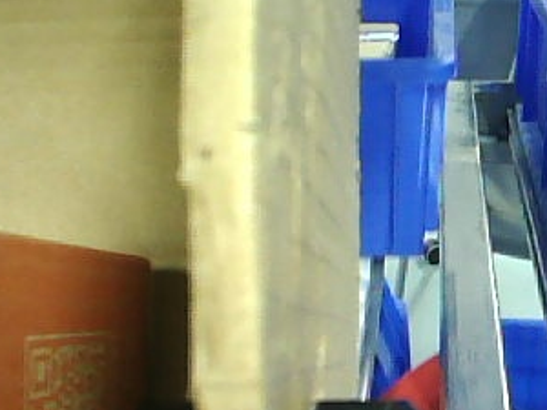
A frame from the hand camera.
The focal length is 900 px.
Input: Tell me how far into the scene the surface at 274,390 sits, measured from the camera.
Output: approx. 8.2 cm
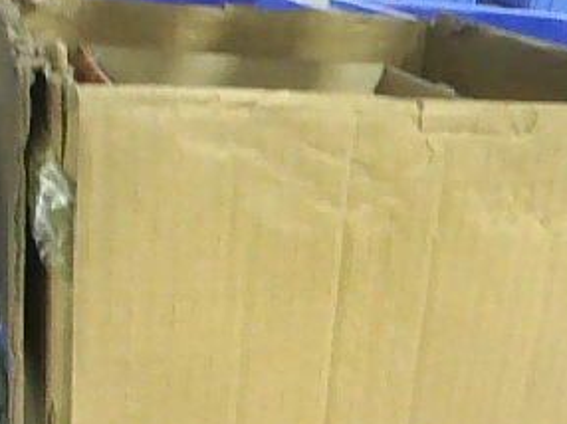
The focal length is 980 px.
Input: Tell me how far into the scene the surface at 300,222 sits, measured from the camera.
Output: approx. 35.6 cm
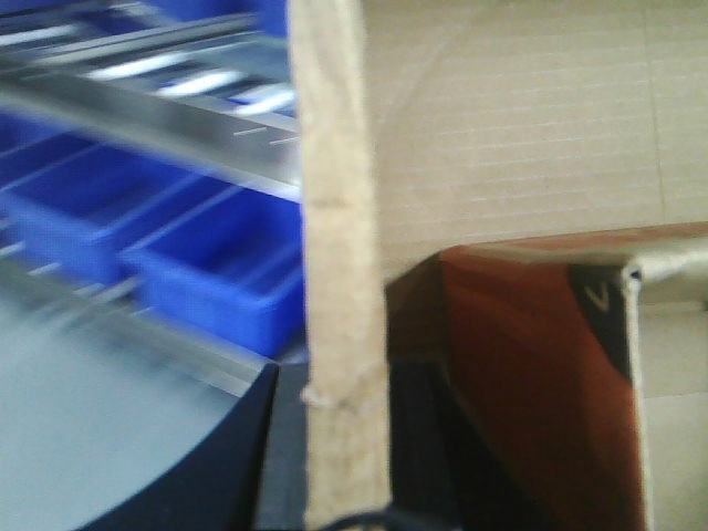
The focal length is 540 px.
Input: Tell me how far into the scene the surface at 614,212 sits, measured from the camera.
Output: approx. 25.2 cm
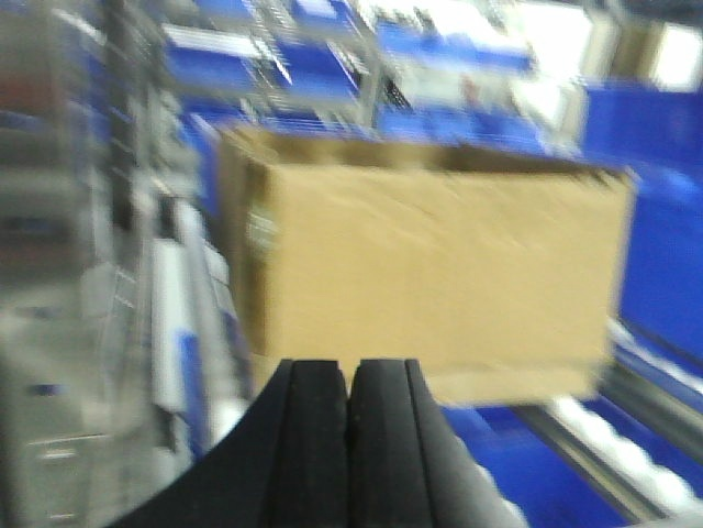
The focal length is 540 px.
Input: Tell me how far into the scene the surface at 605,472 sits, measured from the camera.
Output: approx. 42.4 cm
